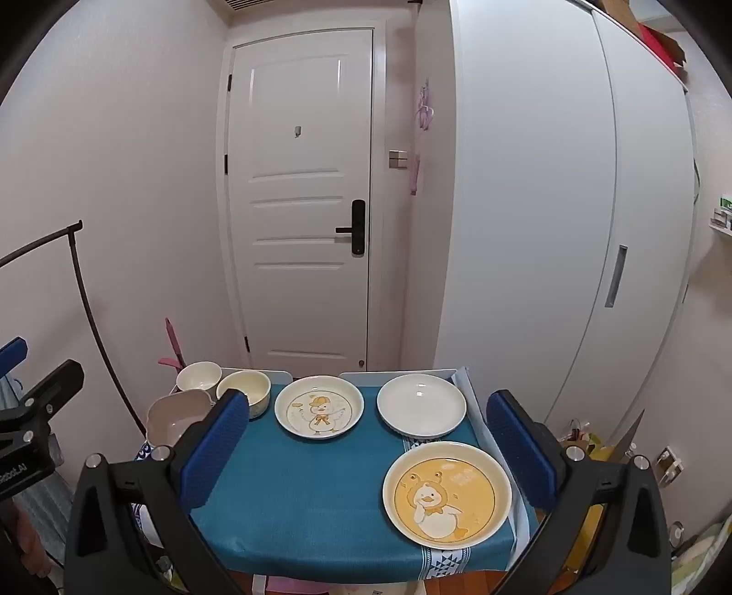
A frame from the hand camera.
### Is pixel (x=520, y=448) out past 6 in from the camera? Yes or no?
No.

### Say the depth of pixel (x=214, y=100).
41.2 in.

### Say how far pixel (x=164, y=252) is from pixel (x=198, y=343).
19.3 in.

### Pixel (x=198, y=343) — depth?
48.2 in.

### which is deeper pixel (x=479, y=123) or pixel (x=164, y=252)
Pixel (x=164, y=252).

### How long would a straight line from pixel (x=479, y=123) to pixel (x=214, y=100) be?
54.4 in.

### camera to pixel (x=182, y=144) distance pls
36.1 in.

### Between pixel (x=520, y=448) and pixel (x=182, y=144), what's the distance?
56.3 in.

